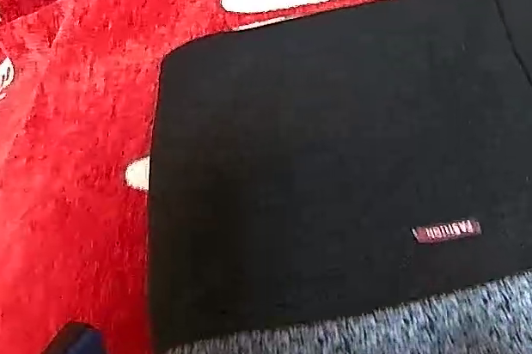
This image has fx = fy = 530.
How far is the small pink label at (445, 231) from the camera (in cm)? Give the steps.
Real size ~ 2.2 cm
Opposite edges: (414, 237), (480, 226)
Apparent size = sqrt((480 - 414)**2 + (237 - 226)**2) = 67 px
Depth = focal length * real size / apparent size = 530 * 2.2 / 67 = 17.4 cm
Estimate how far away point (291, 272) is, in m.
0.16
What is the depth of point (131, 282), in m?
0.23
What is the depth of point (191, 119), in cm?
21.9
